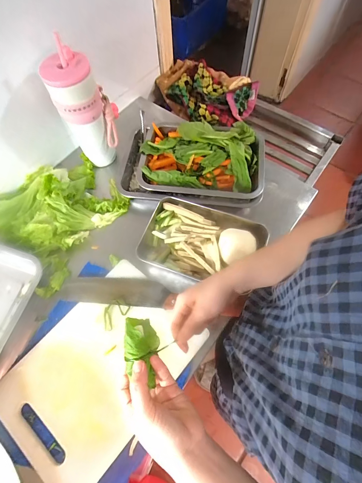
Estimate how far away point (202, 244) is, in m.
0.48
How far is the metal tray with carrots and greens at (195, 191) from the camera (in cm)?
57.1
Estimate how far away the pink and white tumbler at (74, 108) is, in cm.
53.0
